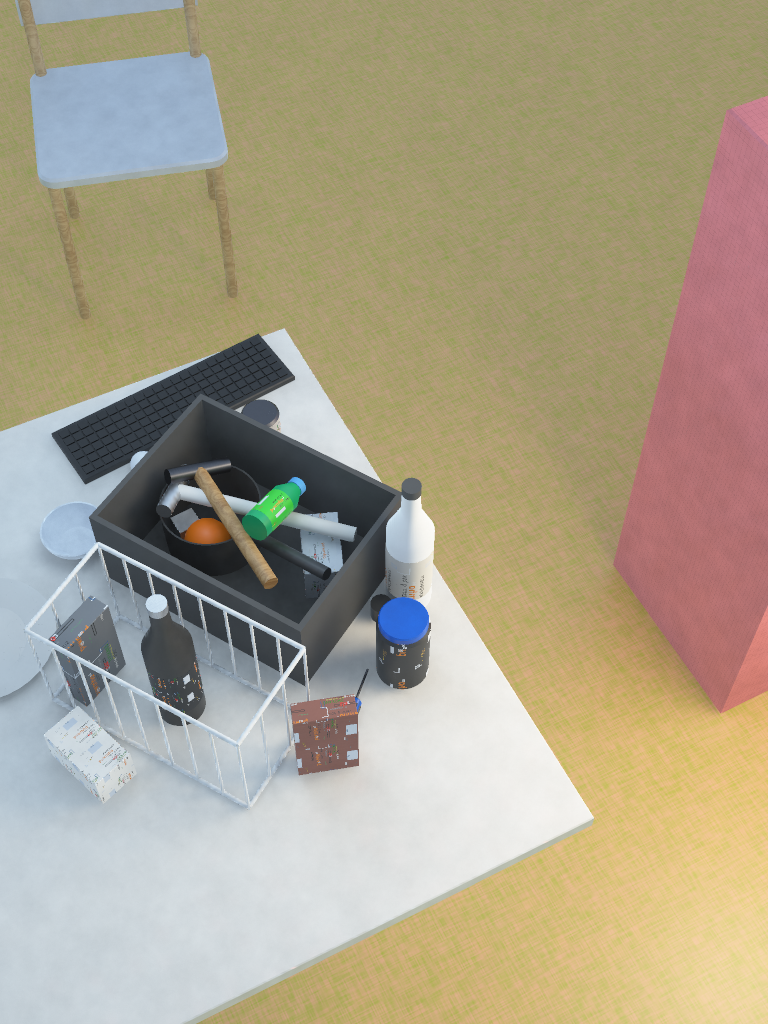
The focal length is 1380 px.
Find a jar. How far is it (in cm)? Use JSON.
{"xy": [402, 643], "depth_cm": 206.9}
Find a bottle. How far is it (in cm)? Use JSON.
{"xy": [273, 509], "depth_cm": 217.6}
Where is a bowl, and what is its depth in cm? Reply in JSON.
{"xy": [69, 530], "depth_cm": 235.7}
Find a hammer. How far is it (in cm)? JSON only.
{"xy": [246, 506], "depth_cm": 224.2}
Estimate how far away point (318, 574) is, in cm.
216.8
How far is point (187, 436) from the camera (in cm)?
232.5
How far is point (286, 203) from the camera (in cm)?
377.5
